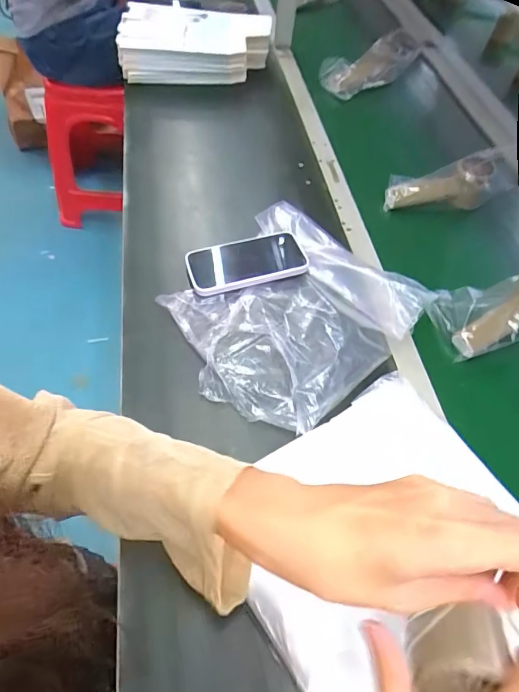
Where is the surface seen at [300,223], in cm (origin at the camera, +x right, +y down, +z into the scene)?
(5.6, -16.6, 60.9)

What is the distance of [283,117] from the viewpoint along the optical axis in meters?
0.80

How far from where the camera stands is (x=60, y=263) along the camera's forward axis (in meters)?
1.69

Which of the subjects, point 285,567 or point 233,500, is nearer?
point 285,567

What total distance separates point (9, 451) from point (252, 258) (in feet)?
1.21

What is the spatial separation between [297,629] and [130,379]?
320 millimetres

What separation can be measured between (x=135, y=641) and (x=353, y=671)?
0.17 meters

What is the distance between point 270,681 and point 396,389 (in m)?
0.28

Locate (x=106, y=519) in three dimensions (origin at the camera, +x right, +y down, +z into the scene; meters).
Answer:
(-0.109, 0.123, 0.321)

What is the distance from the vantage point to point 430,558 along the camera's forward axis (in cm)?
19.8

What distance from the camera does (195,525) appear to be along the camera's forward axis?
0.26 m

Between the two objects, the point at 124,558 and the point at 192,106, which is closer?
the point at 124,558

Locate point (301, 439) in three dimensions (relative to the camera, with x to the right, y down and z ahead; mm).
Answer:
(42, 93, 445)

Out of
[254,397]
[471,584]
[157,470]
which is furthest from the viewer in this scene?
[254,397]

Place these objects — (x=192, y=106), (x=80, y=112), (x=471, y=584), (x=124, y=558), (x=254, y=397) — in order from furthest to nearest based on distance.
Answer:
(x=80, y=112) → (x=192, y=106) → (x=254, y=397) → (x=124, y=558) → (x=471, y=584)

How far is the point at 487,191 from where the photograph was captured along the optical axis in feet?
2.11

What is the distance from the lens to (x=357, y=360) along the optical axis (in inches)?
19.15

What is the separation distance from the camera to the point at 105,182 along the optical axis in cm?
185.0

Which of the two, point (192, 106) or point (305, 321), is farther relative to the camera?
point (192, 106)

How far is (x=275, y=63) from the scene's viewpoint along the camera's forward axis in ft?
2.93

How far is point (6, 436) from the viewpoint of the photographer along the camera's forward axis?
0.985ft

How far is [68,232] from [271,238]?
49.79 inches

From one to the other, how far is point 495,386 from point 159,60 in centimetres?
71.9
